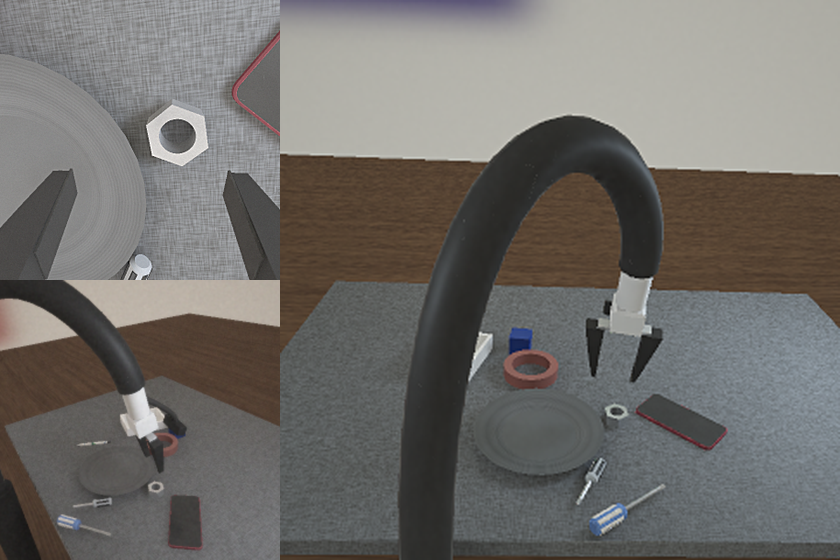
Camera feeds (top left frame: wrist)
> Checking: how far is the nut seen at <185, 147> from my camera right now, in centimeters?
17.6 cm.
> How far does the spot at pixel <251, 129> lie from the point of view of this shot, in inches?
7.0 in.
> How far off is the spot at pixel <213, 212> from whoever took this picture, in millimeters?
206 mm.
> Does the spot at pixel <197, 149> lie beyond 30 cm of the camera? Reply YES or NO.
NO.
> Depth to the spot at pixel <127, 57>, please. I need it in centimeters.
17.1 cm.
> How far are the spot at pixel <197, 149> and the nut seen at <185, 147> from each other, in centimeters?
1.2 cm.
